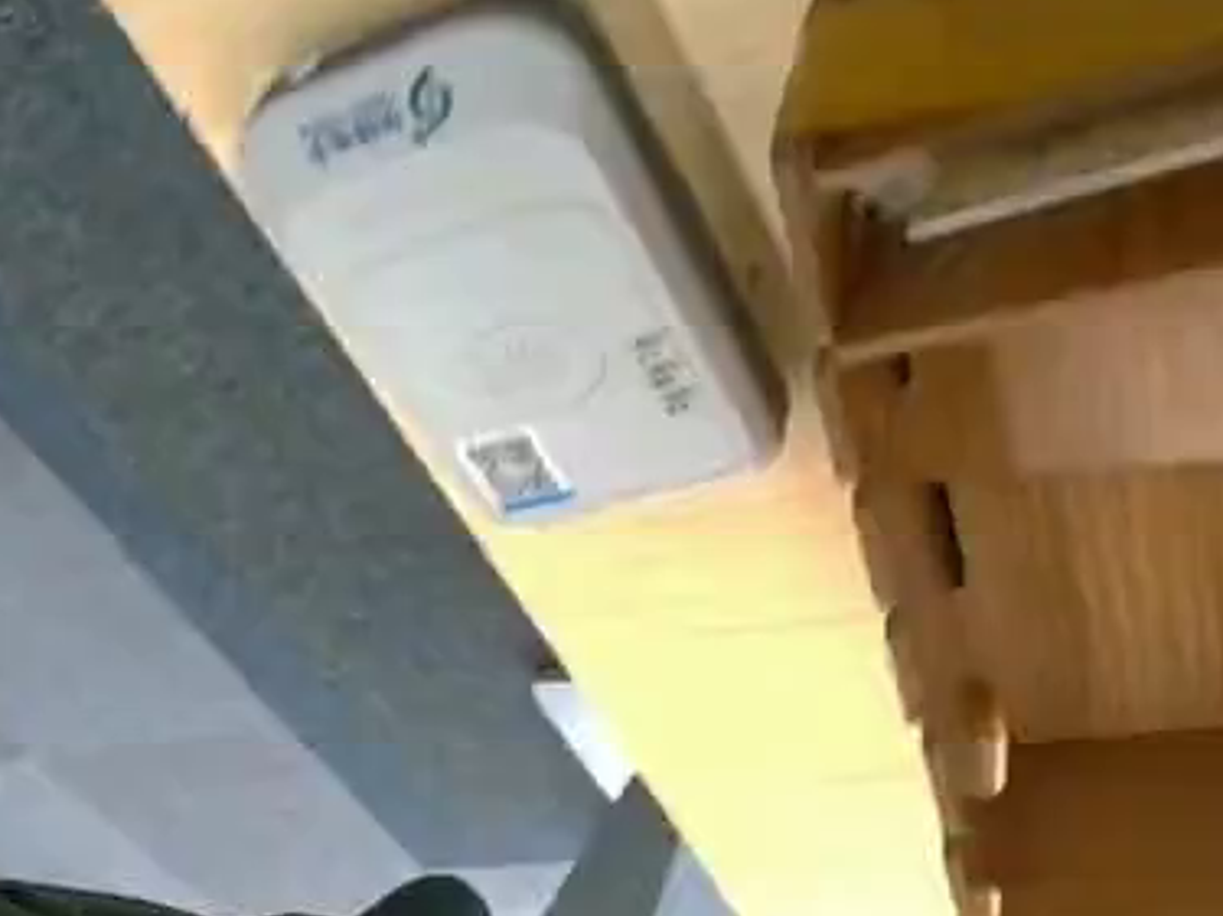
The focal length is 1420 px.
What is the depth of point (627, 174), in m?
0.29
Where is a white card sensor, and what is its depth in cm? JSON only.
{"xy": [513, 265], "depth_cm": 30.5}
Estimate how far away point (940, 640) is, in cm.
29.3
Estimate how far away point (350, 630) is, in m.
1.77
